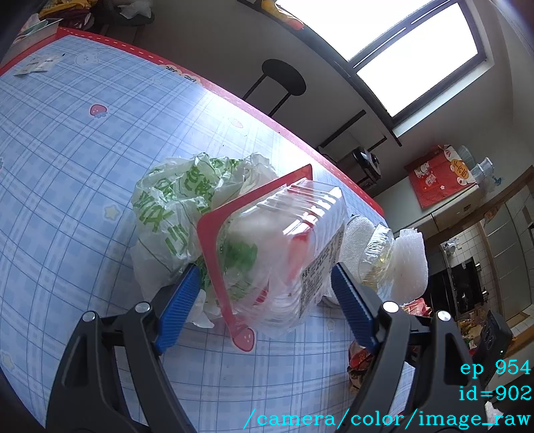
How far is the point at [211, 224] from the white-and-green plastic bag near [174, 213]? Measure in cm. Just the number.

2.6

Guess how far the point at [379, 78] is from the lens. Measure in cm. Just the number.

107.9

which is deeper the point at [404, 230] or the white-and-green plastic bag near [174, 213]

point at [404, 230]

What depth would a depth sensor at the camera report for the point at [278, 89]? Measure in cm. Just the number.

104.7

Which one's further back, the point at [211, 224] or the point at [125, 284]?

point at [125, 284]

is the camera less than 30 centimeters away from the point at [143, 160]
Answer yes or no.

yes

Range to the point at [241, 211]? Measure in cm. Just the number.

11.7

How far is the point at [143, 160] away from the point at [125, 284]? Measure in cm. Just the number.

13.1

